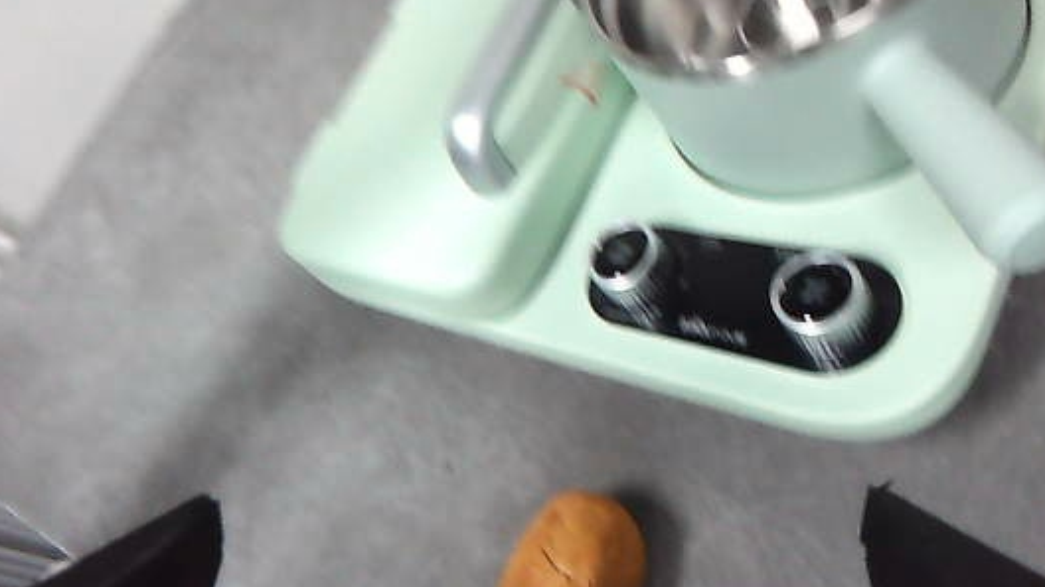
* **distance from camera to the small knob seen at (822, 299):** 32 centimetres.
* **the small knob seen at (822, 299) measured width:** 4 centimetres.
